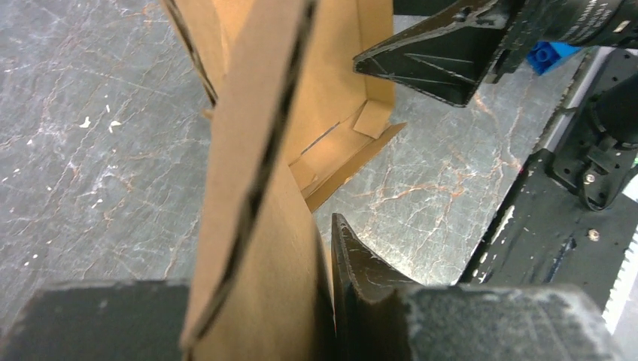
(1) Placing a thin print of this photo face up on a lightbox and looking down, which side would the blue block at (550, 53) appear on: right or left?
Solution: right
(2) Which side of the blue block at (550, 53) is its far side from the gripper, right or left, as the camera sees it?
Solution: right
